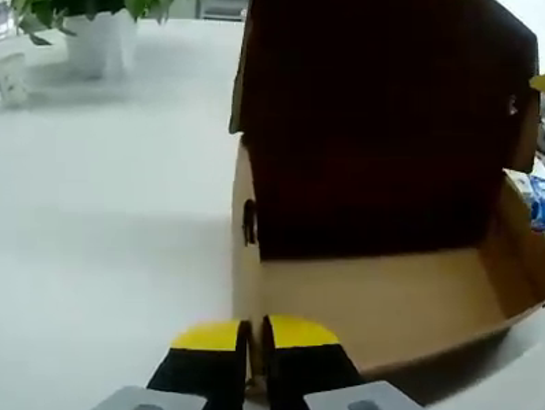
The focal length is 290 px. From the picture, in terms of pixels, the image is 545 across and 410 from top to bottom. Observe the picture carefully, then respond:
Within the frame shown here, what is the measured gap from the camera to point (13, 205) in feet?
0.690

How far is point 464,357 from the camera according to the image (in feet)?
0.607

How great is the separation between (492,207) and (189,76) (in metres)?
0.501

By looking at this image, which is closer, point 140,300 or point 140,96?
point 140,300

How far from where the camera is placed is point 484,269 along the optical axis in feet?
0.793

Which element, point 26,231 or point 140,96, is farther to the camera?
point 140,96

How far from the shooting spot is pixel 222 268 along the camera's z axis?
0.223 m

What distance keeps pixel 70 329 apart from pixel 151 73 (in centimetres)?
45.2

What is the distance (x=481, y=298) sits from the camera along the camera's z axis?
21.7 cm

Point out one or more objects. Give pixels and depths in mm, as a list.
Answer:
- small cup [14, 77]: 301 mm
- brown cardboard shoe box [400, 299]: 210 mm
- white table [3, 244]: 180 mm

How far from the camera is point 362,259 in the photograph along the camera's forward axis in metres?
0.235

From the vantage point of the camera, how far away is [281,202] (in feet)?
0.704

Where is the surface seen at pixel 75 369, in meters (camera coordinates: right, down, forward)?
(-0.129, 0.114, 0.139)

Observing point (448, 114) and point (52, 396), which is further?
point (448, 114)

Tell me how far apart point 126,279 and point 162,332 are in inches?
2.06

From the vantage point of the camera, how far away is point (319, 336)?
0.094m

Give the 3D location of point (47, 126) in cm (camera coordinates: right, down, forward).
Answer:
(-31.2, -10.7, 30.4)

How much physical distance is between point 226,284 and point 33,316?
6.26 inches
